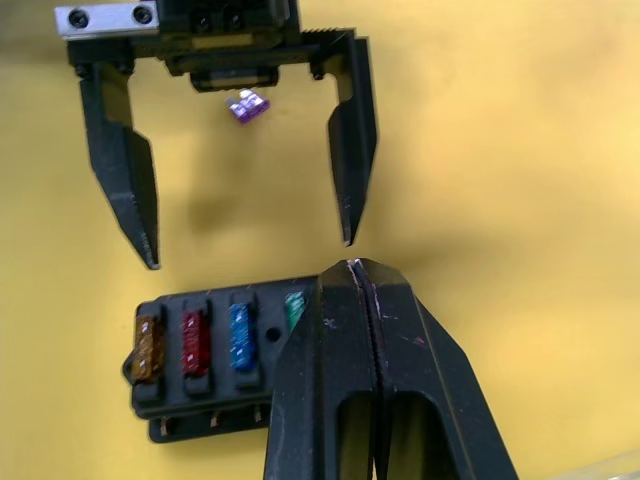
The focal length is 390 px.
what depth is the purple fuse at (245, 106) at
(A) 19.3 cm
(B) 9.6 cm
A
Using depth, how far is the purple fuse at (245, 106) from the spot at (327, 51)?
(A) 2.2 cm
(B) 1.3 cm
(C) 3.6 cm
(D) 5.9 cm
D
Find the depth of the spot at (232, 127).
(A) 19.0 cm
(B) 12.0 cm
A
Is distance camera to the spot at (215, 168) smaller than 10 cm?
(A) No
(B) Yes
A
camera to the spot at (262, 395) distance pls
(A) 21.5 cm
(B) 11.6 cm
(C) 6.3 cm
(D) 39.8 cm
B
